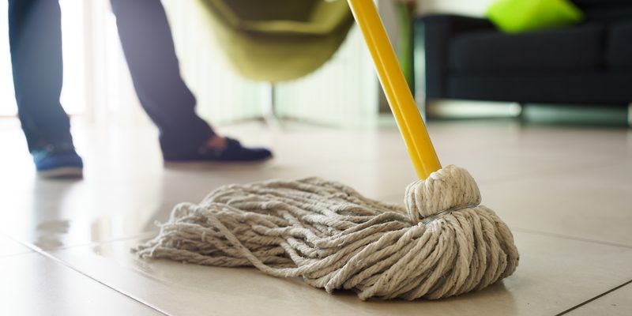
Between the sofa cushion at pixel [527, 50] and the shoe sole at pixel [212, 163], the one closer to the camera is the shoe sole.
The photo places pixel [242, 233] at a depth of 1.7 metres.
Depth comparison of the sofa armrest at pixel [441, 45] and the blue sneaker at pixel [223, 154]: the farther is the sofa armrest.
